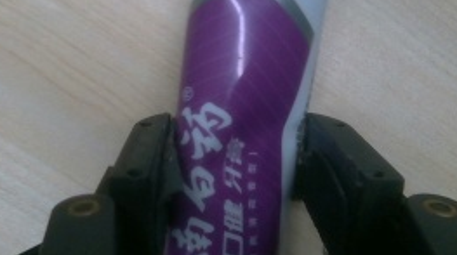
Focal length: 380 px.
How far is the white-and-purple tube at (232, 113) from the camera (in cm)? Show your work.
Real span ~ 2.6 cm
Opposite edges: (179, 104), (297, 125)
Span in the image = sqrt((297 - 179)**2 + (125 - 104)**2) = 120 px
Distance = focal length * real span / span in the image = 380 * 2.6 / 120 = 8.2 cm
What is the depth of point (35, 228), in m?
0.12
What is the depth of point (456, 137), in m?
0.12
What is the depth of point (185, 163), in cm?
8.2
